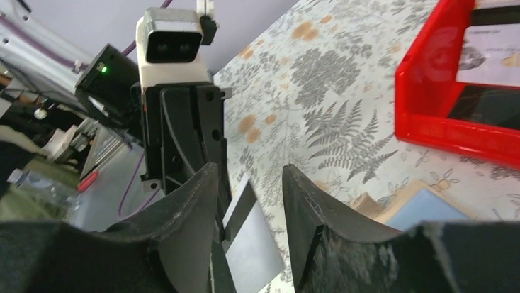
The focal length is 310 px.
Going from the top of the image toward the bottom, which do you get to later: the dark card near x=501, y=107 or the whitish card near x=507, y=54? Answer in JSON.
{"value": "the dark card"}
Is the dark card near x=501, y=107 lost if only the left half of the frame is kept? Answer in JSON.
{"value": "yes"}
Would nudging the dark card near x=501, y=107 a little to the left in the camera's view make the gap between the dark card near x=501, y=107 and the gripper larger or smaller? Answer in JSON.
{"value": "smaller"}
